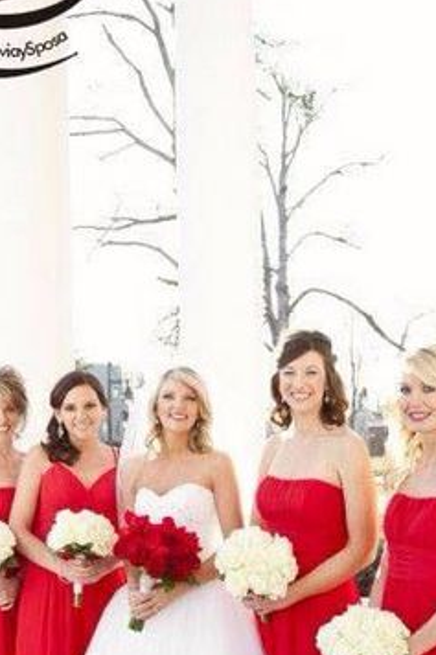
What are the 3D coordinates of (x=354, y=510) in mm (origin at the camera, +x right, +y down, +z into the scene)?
(527, 709, 3903)

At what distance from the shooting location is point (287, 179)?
18.7 meters

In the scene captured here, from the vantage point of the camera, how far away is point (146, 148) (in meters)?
17.1

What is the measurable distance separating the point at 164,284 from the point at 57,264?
37.1 ft

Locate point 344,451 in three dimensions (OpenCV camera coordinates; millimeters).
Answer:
(495, 485, 3952)

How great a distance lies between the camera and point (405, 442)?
360 centimetres

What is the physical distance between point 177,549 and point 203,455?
0.62 metres

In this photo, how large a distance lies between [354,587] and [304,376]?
0.90 metres

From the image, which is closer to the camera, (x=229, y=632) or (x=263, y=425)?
(x=229, y=632)

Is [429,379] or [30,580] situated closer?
[429,379]

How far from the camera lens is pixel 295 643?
12.6ft

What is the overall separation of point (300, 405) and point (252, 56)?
4535 millimetres

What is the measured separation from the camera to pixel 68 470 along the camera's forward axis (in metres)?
4.48

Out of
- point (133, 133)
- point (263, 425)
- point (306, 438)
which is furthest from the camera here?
point (133, 133)

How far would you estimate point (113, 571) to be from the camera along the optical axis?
4.45 m

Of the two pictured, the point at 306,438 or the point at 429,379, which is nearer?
the point at 429,379

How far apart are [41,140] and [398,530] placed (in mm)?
3062

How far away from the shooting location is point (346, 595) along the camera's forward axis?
157 inches

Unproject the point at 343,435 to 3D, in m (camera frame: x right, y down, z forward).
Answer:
(0.49, 0.43, 4.02)

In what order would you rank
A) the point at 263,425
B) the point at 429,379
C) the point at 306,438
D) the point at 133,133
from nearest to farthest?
the point at 429,379 < the point at 306,438 < the point at 263,425 < the point at 133,133

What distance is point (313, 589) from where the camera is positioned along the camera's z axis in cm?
383

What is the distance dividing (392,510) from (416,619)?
1.25ft

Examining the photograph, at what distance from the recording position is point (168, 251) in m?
16.9
